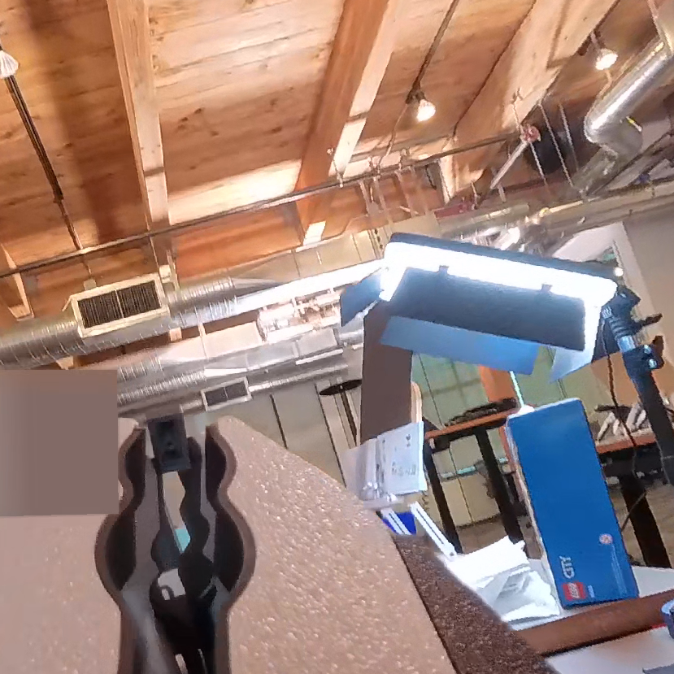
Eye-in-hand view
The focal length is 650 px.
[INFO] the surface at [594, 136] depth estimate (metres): 5.01
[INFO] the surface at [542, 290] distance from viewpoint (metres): 0.90
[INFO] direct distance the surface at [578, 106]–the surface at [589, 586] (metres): 5.64
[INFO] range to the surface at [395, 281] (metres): 0.96
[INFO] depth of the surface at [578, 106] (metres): 5.91
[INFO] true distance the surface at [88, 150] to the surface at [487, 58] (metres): 2.70
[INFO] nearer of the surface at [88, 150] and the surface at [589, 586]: surface at [589, 586]
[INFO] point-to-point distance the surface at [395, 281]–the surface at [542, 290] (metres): 0.18
